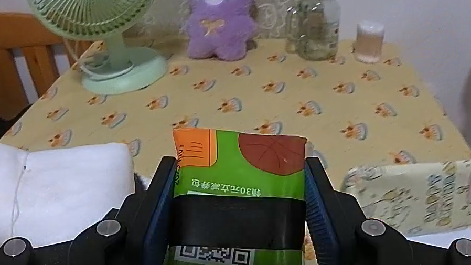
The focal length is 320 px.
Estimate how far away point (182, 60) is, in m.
0.644
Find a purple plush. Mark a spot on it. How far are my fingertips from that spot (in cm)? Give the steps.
Where the fingertips would meet: pixel (242, 173), depth ~ 12.9 cm
Purple plush: pixel (220, 24), depth ~ 60.2 cm
Ahead = object depth - fingertip depth = 60.2 - 12.9 = 47.3 cm
Right of the fingertips ~ -3.7 cm
Down from the fingertips ~ -14.9 cm
Total distance = sqrt(ahead**2 + right**2 + down**2) = sqrt(47.3**2 + (-3.7)**2 + (-14.9)**2) = 49.7 cm
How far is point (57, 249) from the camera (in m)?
0.070
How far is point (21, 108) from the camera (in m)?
0.851
